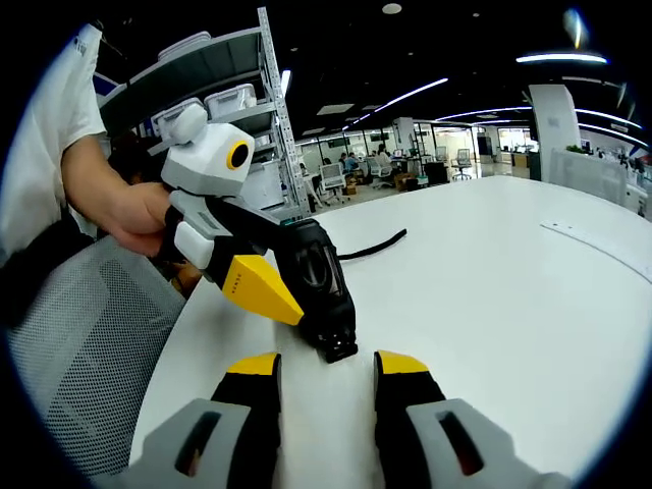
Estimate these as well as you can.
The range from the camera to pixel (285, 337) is seventeen centimetres.
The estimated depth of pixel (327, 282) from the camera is fifteen centimetres.
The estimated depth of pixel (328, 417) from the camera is ten centimetres.
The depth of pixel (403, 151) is four hundred seventy-six centimetres.
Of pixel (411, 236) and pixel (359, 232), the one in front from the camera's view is pixel (411, 236).
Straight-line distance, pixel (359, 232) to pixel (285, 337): twenty-four centimetres.
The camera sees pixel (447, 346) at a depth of twelve centimetres.
